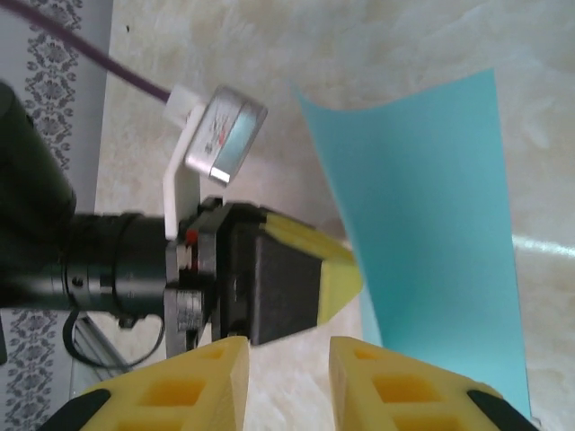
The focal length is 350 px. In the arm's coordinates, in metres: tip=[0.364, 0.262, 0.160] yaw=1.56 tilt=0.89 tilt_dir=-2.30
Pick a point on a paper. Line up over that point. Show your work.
Paper: at (431, 225)
Where the gripper would land: (466, 296)
Gap right in the image ≈ -0.017 m
Gap up in the image ≈ 0.042 m
Image right, in the arm's axes = (cos(yaw), sin(yaw)) = (cos(1.56), sin(1.56)) = (0.011, 1.000)
Image up, in the arm's axes = (-sin(yaw), cos(yaw)) = (-1.000, 0.011)
Move = gap right · image right + gap up · image up = -0.017 · (0.011, 1.000) + 0.042 · (-1.000, 0.011) = (-0.042, -0.017) m
Goal = tip + move = (0.364, 0.262) + (-0.042, -0.017) = (0.322, 0.245) m
Distance to move = √((-0.042)² + (-0.017)²) = 0.045 m
Lined up before the move (within 0.02 m)? 0.045 ≥ 0.02, so no
